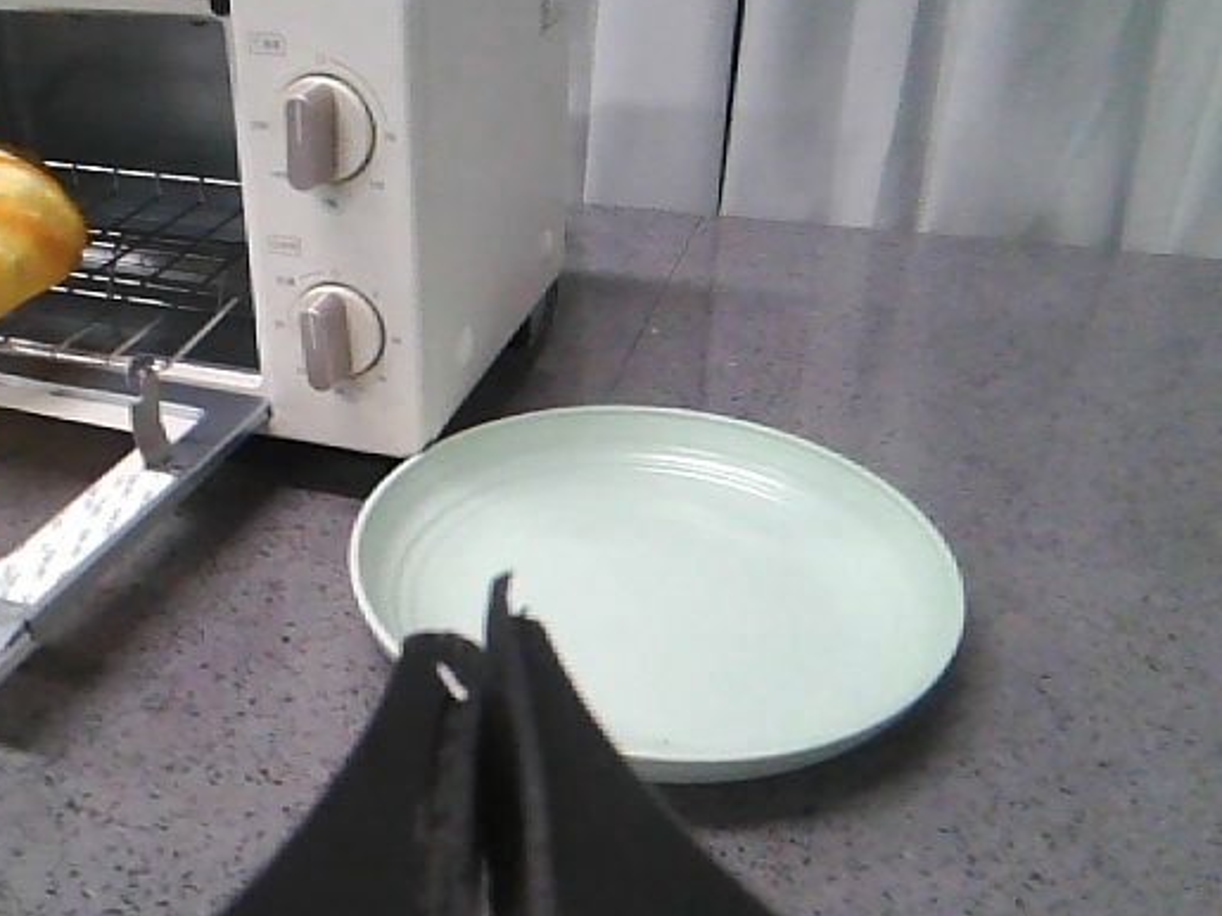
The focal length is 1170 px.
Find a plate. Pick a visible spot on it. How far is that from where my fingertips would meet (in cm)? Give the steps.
Where the fingertips would meet: at (485, 718), depth ≈ 11.7 cm
Plate: at (750, 603), depth ≈ 39.8 cm
Ahead = object depth - fingertip depth = 39.8 - 11.7 = 28.1 cm
Right of the fingertips ≈ 9.7 cm
Down from the fingertips ≈ 3.8 cm
Straight-line distance = √(ahead² + right² + down²) = √(28.1² + 9.7² + 3.8²) = 30.0 cm
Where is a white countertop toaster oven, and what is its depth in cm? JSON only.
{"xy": [297, 105], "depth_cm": 36.9}
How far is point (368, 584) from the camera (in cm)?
37.7
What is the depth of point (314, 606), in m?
0.404
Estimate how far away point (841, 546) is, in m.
0.417
